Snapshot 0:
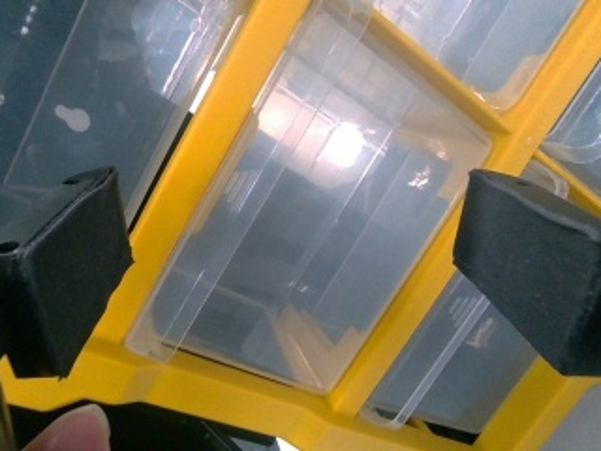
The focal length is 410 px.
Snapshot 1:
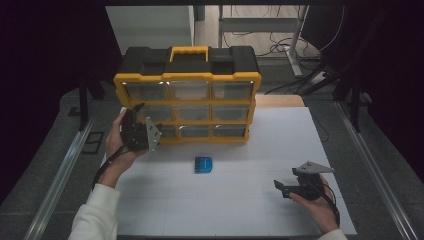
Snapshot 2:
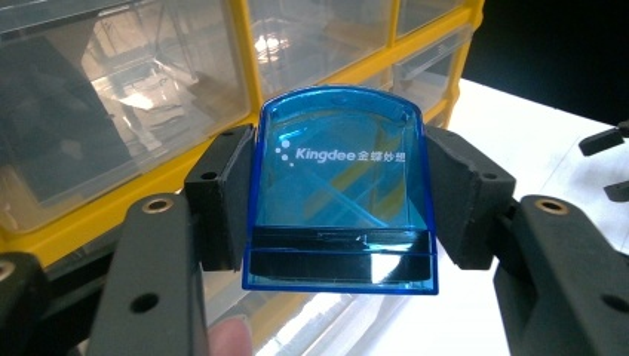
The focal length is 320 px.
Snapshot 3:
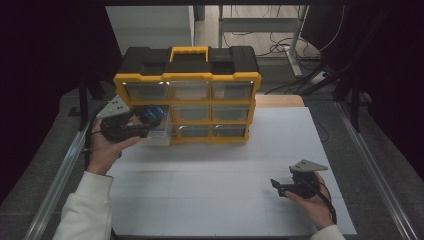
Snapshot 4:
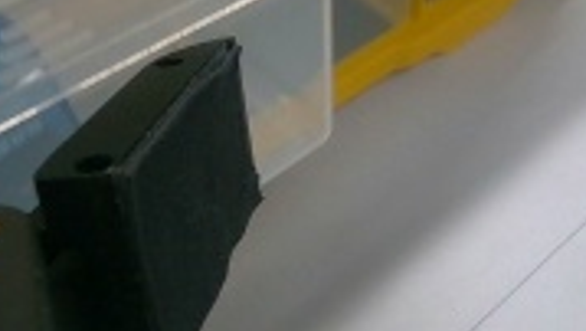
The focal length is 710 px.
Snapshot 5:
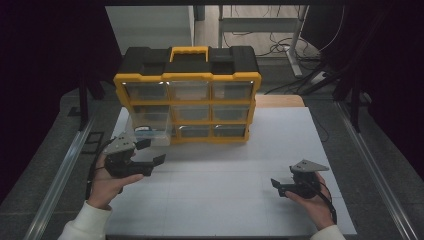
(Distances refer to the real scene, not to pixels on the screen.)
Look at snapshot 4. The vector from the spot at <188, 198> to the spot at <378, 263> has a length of 204 mm.
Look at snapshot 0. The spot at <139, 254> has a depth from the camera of 113 mm.
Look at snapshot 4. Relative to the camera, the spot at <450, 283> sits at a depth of 279 mm.
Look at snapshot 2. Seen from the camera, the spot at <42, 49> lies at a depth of 104 mm.
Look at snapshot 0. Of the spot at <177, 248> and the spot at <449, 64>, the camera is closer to the spot at <177, 248>.
